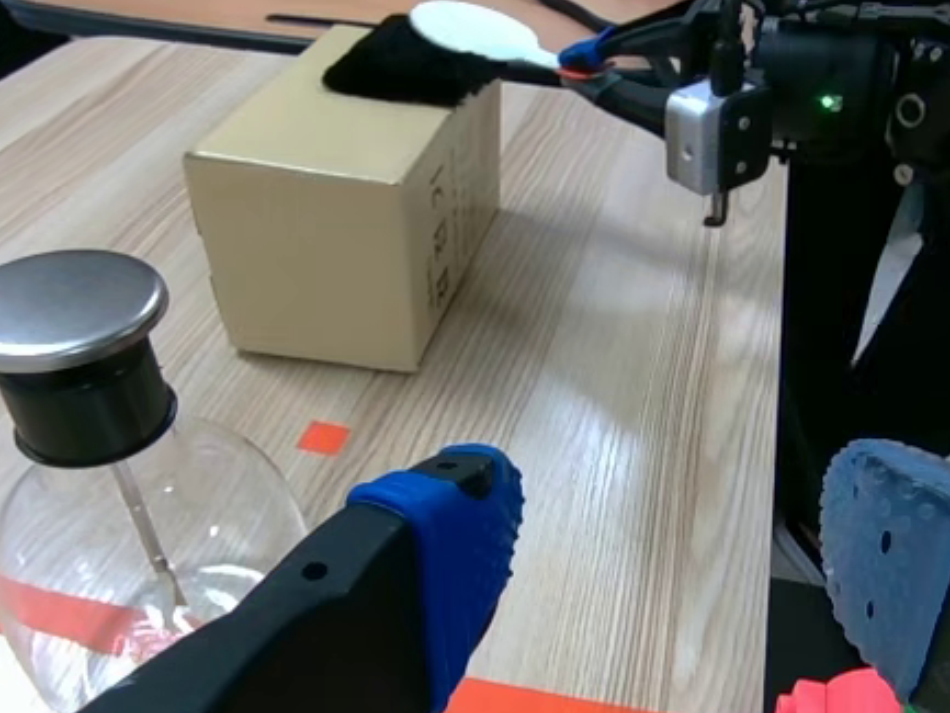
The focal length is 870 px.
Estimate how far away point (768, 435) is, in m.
0.416
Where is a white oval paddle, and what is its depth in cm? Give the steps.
Pixel: (477, 31)
Endpoints: (408, 16), (541, 44)
Apparent span = √((541 − 408)² + (44 − 16)²) = 136 px
True span ≈ 7.2 cm
Distance from the camera = focal length × true span ÷ apparent span = 870 × 7.2 ÷ 136 = 46.1 cm
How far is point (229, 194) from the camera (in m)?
0.377
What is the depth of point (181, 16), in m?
0.756
